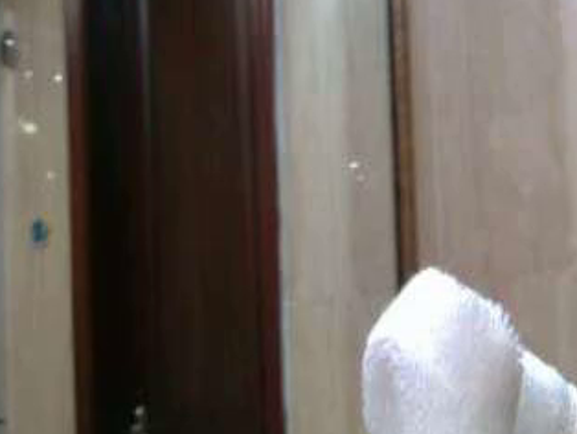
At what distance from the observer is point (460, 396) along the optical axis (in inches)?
7.15

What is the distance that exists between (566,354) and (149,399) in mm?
1105

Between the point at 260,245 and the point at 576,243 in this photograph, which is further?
the point at 260,245

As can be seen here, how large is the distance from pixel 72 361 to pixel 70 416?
0.108 m

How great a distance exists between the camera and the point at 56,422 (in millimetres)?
1712

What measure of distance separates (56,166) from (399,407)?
5.691ft

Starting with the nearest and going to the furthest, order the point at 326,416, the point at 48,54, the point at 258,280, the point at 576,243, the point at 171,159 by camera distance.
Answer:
the point at 576,243
the point at 326,416
the point at 258,280
the point at 171,159
the point at 48,54

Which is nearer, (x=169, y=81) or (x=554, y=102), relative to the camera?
(x=554, y=102)

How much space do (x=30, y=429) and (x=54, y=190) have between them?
50.4cm

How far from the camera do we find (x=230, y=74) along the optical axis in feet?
4.661

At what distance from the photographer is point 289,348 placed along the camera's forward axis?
1147mm

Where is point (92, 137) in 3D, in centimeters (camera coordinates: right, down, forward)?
(-48.1, -14.5, 167.0)

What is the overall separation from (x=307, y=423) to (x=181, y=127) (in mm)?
697

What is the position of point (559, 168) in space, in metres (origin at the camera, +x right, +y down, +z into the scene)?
(0.389, -0.056, 0.819)

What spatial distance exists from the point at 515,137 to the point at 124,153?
3.694 ft

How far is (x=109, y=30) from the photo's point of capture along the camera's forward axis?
1.741m

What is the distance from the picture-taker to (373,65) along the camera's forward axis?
42.68 inches

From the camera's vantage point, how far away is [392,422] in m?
0.187

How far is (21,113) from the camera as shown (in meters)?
1.941

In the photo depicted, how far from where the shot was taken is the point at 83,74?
1.679m

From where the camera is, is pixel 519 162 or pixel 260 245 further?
pixel 260 245

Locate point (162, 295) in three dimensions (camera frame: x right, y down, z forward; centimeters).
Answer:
(-30.3, 14.9, 156.7)

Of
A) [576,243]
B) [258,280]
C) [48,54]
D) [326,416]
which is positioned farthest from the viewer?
[48,54]
